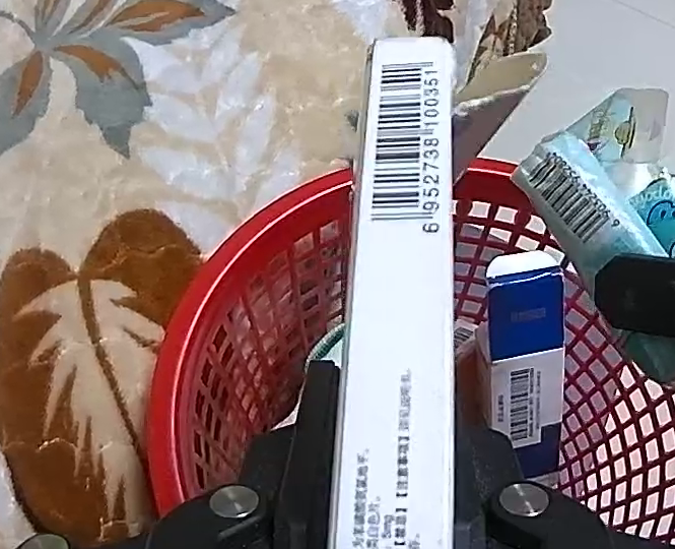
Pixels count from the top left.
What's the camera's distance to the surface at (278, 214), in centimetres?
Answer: Looks like 22.3 centimetres.
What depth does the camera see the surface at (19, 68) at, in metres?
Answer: Depth: 0.269 metres.
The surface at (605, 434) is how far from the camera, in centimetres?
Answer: I'd estimate 26.1 centimetres.
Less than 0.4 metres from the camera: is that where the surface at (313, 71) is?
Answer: yes
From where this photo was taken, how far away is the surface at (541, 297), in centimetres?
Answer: Its depth is about 24.3 centimetres.
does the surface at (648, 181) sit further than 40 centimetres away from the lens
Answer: no
